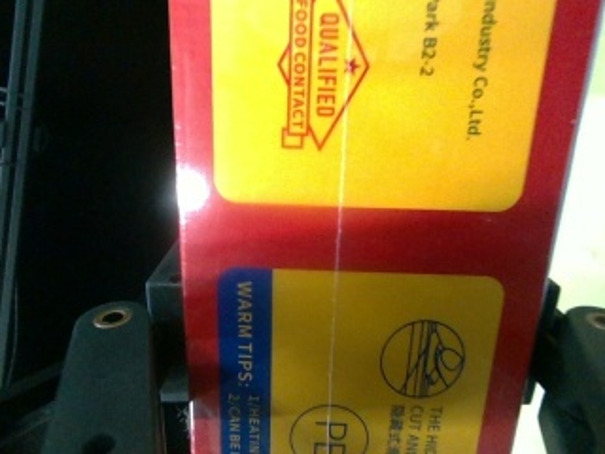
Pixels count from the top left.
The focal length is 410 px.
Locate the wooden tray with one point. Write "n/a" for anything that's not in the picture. n/a
